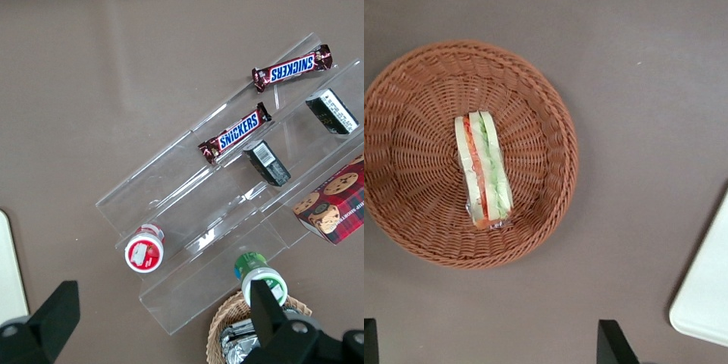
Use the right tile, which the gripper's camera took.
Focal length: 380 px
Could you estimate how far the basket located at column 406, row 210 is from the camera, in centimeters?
Its depth is about 51.8 centimeters.
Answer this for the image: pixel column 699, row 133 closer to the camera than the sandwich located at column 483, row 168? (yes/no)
no
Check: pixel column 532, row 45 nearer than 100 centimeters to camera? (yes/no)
yes
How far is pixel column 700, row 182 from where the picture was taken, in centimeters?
Roughly 53.3 centimeters from the viewpoint.
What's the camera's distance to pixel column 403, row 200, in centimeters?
52.2 centimeters, roughly.
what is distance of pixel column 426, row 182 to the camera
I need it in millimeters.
Somewhere near 518 millimeters.
